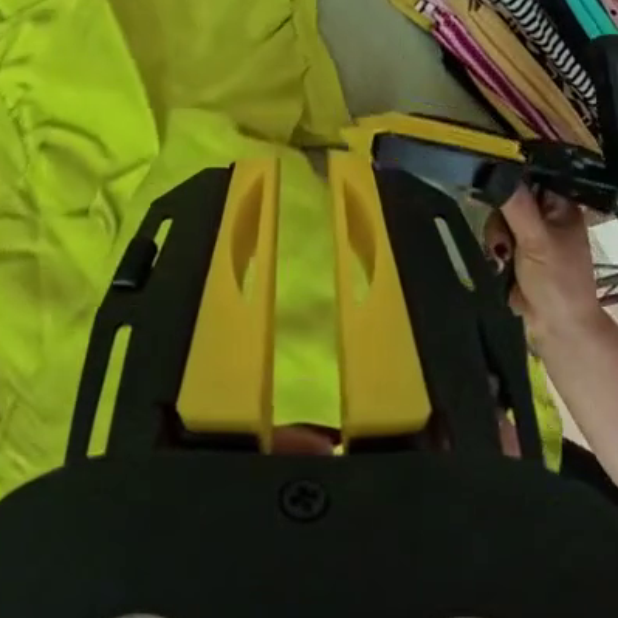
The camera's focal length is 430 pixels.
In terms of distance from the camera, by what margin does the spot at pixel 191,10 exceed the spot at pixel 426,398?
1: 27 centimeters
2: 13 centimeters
1
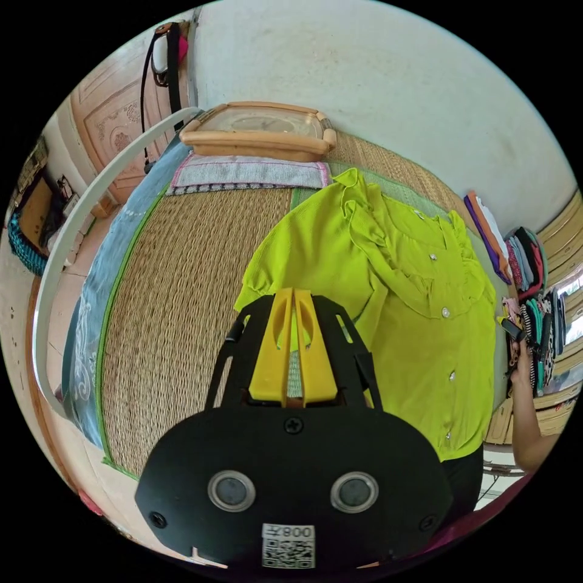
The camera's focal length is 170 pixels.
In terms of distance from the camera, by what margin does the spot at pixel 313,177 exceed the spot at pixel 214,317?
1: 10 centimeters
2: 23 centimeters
1
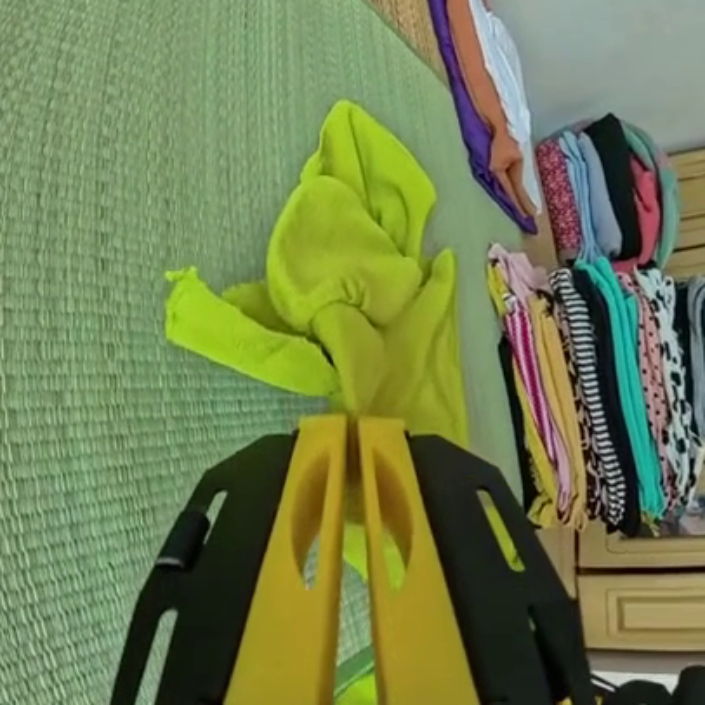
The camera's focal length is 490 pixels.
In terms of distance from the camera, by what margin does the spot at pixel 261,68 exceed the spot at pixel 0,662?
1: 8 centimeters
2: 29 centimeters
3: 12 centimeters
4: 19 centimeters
2
